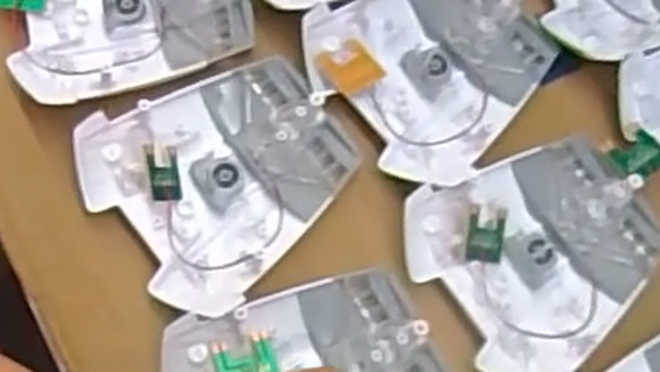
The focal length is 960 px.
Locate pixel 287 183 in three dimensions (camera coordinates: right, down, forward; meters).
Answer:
(-0.019, -0.001, 0.437)

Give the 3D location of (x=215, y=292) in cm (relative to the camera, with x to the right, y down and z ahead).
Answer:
(-4.9, 4.5, 40.8)

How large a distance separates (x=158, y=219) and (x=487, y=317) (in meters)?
0.149

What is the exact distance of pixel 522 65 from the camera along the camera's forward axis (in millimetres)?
461

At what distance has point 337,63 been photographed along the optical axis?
44.1 centimetres

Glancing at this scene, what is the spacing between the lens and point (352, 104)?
1.435 ft

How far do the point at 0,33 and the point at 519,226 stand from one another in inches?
10.07

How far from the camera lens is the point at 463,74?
1.511ft

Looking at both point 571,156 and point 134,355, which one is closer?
point 134,355

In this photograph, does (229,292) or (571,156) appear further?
(571,156)

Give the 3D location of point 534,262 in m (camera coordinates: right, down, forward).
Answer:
(0.092, 0.034, 0.436)

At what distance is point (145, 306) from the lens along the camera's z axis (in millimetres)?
411

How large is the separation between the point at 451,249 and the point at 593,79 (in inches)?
4.59

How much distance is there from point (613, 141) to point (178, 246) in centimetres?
21.0

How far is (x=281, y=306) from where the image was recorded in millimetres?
417

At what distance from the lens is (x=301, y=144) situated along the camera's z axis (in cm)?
43.8

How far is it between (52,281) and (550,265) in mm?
220

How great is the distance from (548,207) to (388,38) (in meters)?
0.109

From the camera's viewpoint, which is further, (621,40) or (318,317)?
(621,40)

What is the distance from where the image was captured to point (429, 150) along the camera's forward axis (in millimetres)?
435

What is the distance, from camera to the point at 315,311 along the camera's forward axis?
42.1cm
